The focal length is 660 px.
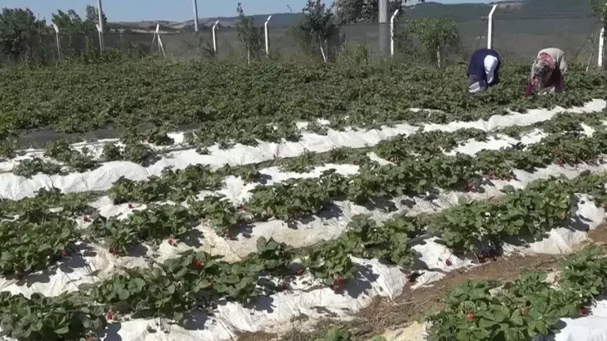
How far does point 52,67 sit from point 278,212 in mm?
18524

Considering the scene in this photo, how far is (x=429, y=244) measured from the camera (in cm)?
542

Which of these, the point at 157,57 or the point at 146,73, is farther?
the point at 157,57

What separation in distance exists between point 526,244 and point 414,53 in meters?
14.5

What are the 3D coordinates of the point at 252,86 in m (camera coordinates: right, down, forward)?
(-1.05, -1.71, 13.72)

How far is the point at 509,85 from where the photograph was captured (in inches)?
493

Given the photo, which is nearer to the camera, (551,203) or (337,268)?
(337,268)

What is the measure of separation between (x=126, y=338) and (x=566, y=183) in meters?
4.42

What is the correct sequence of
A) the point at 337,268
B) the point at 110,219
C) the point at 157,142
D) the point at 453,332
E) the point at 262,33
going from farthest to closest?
1. the point at 262,33
2. the point at 157,142
3. the point at 110,219
4. the point at 337,268
5. the point at 453,332

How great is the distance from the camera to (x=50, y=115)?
34.9ft

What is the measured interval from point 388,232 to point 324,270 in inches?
28.3

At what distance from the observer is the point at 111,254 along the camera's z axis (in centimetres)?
533

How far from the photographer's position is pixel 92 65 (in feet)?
71.0

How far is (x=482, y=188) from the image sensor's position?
7031mm

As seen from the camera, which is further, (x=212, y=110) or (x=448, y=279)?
(x=212, y=110)

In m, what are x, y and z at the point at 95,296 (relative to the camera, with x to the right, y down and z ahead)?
(-1.35, 0.82, 4.27)

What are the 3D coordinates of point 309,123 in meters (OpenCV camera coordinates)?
(0.08, -0.66, 9.44)

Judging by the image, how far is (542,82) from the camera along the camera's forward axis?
11946 millimetres

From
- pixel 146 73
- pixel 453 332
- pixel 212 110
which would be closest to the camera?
pixel 453 332

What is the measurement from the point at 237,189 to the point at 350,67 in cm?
1180

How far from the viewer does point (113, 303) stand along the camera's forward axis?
4.26m

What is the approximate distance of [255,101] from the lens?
11.4 metres

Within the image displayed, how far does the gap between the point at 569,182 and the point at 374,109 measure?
408cm
